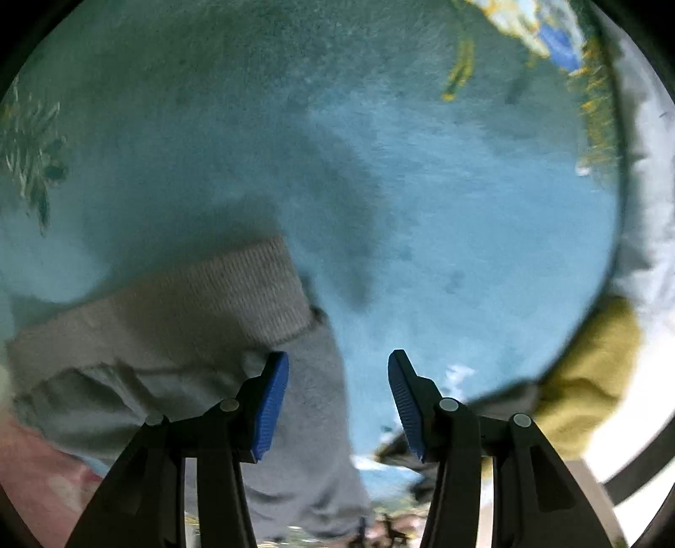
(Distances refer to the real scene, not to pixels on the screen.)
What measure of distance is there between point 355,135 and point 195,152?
58 millimetres

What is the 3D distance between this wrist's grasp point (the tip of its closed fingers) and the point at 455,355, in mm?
78

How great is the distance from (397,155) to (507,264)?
0.09 m

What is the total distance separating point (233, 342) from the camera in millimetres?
112

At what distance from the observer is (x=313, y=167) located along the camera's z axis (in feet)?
0.28

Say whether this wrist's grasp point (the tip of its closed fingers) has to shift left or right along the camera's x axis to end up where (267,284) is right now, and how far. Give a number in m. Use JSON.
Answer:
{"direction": "left", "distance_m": 0.027}

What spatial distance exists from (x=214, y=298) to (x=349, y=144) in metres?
0.08

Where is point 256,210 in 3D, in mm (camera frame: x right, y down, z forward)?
(-29, -29, 91)

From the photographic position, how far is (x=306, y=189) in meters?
0.09

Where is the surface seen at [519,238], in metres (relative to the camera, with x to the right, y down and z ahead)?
(0.098, -0.026, 0.111)

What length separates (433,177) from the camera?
9.3 cm

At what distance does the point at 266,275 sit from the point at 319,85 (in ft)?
0.25

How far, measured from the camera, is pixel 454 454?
0.05m

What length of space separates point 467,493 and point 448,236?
0.10 m

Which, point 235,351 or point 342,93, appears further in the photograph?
point 235,351

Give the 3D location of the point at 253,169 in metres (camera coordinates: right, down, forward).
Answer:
(-0.029, -0.042, 0.083)

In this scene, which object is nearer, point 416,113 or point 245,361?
point 416,113

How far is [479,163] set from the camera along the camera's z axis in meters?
0.09

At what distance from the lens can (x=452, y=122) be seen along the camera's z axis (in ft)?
0.27

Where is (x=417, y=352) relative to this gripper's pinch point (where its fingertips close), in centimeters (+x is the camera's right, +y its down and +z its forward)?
(4.7, 0.2, 1.0)

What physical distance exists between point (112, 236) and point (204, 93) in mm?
72

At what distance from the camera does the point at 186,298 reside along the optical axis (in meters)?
0.10

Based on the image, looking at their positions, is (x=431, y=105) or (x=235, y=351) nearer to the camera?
(x=431, y=105)

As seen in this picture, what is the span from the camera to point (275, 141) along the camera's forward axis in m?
0.08
